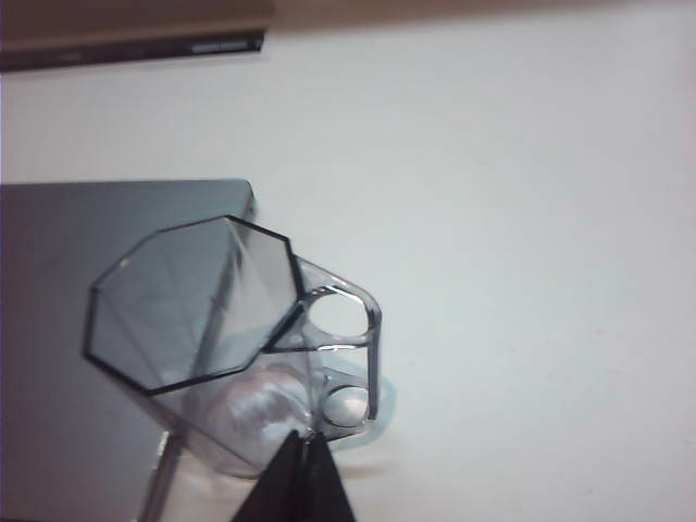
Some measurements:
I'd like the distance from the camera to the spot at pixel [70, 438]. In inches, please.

I'd say 9.3 inches.

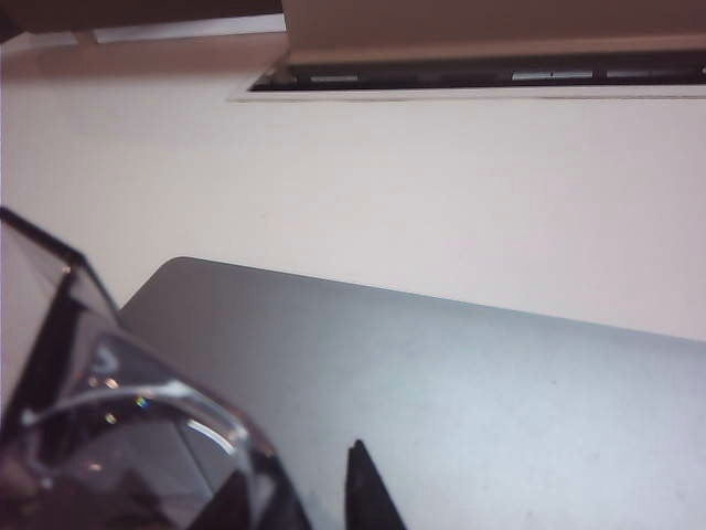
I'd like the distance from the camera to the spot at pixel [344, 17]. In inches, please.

I'd say 18.1 inches.

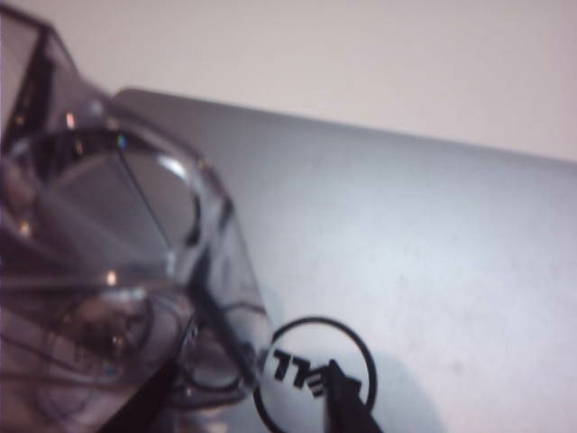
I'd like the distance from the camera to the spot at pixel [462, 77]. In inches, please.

I'd say 9.3 inches.

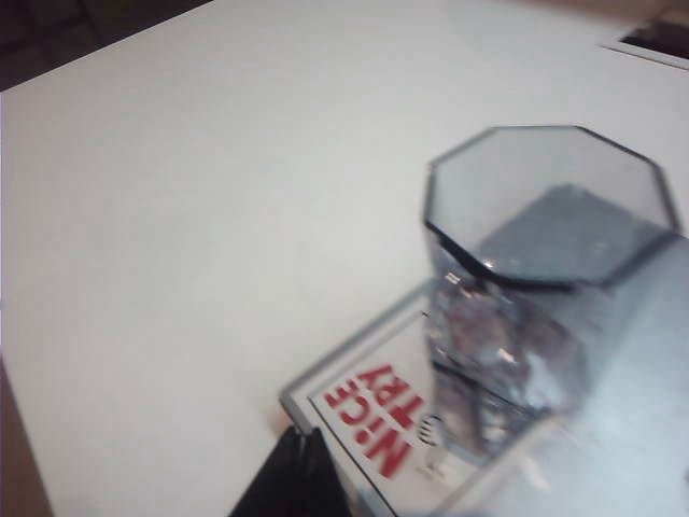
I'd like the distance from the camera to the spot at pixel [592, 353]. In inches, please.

I'd say 9.2 inches.

